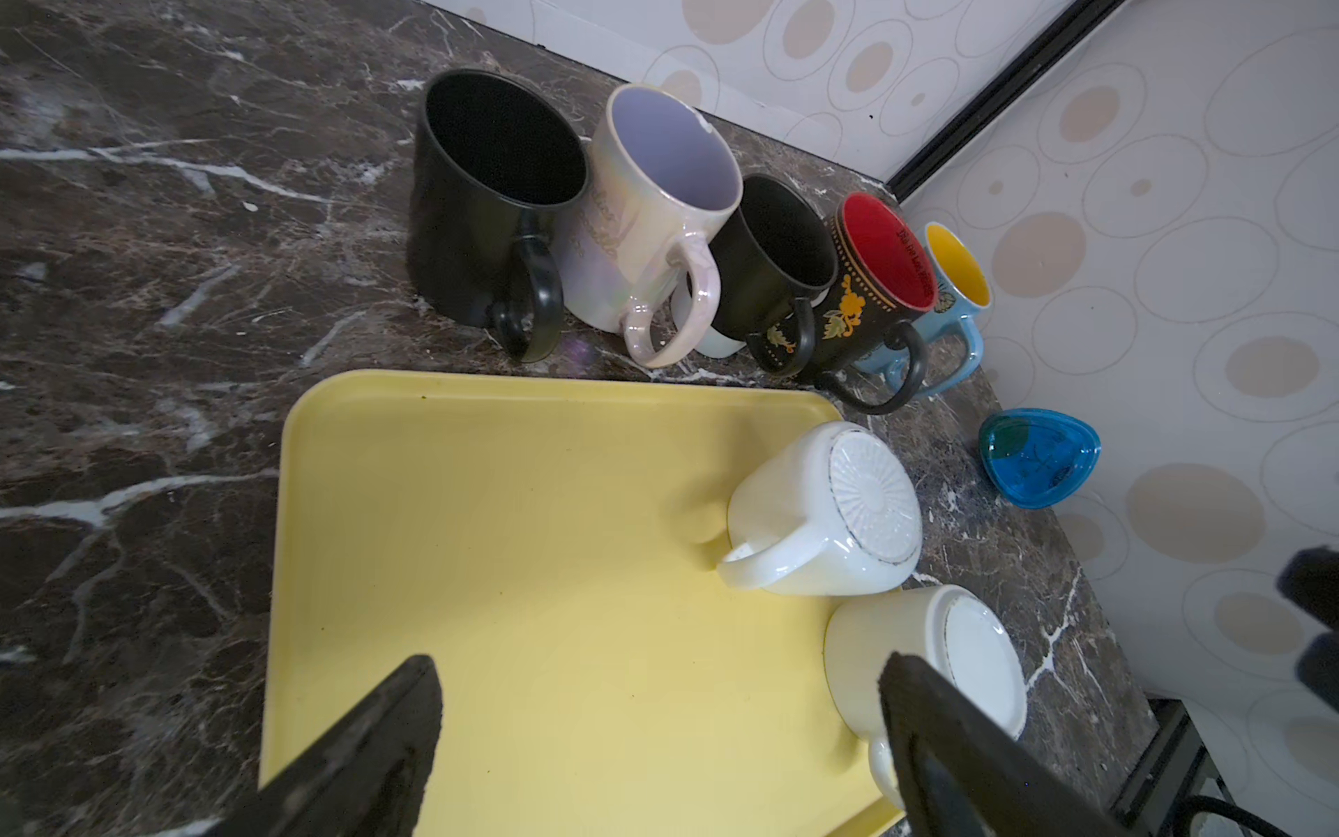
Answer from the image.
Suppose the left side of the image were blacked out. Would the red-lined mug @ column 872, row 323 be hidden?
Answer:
no
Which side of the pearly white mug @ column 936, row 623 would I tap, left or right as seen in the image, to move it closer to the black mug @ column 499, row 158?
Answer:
right
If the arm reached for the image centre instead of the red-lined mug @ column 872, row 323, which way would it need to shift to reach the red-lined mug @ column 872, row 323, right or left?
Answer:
right
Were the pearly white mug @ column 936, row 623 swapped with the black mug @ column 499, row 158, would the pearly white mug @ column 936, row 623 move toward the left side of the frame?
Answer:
yes
